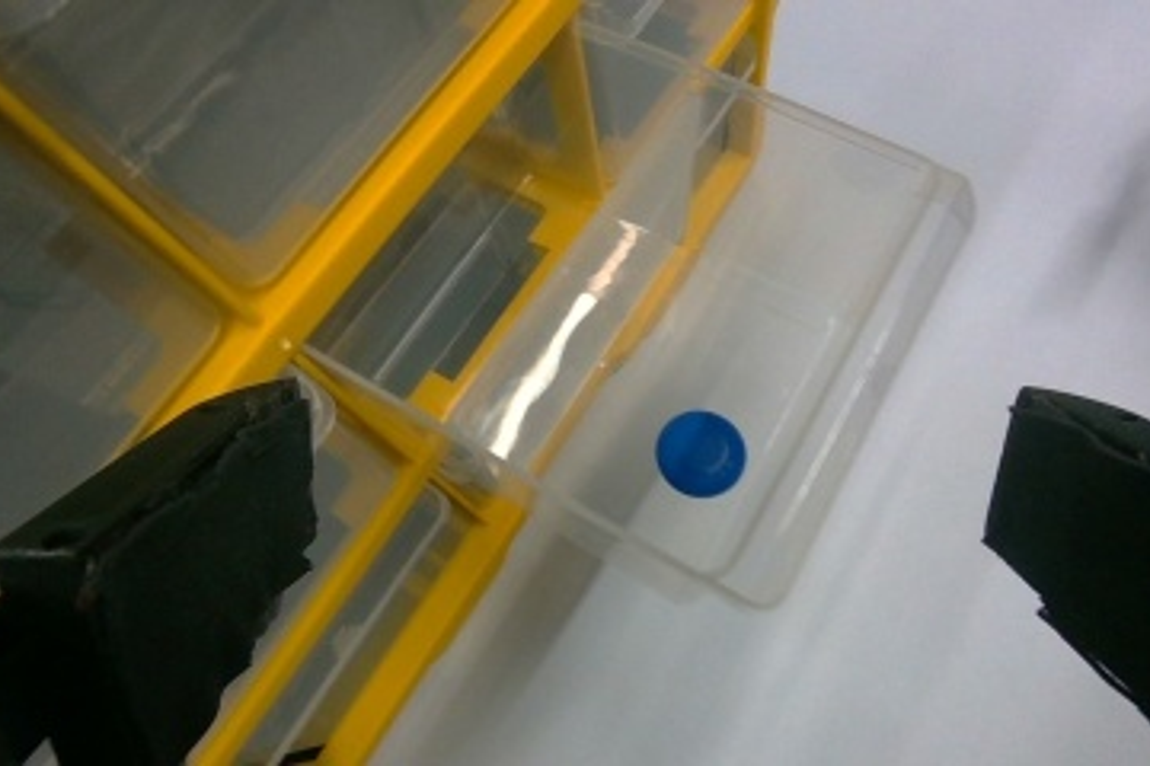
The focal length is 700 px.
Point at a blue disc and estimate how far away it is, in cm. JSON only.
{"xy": [701, 445], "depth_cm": 22.2}
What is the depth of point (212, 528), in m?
0.069
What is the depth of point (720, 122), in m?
0.194
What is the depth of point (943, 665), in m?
0.295
